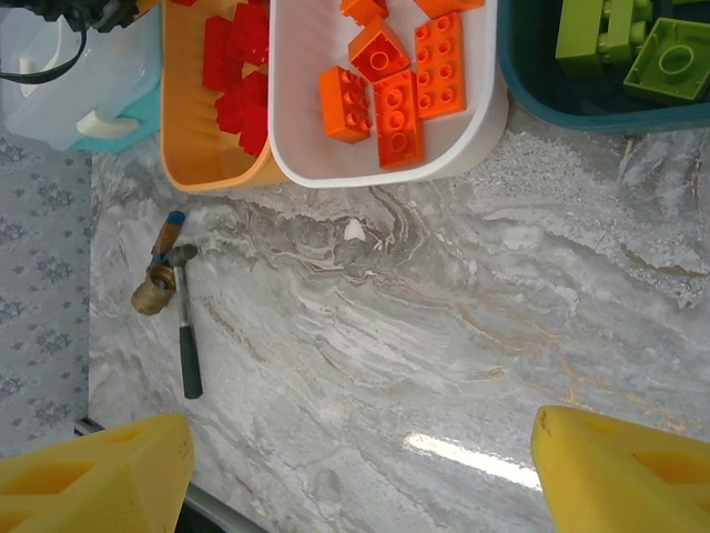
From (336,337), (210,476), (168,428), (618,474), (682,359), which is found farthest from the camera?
(210,476)

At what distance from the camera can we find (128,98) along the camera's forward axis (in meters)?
0.42

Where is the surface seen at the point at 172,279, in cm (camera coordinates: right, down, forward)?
(-21.4, 1.4, 50.2)

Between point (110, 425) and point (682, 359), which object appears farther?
point (110, 425)

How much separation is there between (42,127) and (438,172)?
0.49m

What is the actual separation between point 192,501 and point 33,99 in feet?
1.59

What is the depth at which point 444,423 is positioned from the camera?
0.995ft

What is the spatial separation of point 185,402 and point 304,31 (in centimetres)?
41.5

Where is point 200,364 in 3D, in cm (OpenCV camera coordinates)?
(-17.7, 11.0, 48.8)

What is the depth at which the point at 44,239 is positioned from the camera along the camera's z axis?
2.148 ft

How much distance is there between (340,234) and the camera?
0.36m

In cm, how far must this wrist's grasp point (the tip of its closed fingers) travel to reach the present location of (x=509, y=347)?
20.6

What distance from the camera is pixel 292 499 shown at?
0.40 meters

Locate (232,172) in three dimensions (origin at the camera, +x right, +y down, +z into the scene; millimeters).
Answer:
(-126, -96, 440)

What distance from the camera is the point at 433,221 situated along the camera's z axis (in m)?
0.31

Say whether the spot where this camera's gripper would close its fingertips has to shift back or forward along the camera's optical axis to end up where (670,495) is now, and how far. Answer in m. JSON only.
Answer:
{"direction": "back", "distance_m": 0.036}

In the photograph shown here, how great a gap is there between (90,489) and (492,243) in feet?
0.84

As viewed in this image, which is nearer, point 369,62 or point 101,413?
point 369,62

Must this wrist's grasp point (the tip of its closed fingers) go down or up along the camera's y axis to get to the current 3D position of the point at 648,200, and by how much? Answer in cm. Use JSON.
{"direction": "up", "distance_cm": 7.1}

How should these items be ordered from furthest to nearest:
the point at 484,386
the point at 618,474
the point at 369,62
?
the point at 369,62
the point at 484,386
the point at 618,474

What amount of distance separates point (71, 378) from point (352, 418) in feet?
1.88

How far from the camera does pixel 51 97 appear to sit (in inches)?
17.58

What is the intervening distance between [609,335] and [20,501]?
0.26 metres

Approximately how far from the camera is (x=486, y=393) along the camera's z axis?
0.933 feet

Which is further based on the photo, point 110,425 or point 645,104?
point 110,425

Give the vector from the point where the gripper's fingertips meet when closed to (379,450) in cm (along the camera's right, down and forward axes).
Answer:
(1.7, 10.8, 24.4)

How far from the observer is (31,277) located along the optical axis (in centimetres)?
64.5
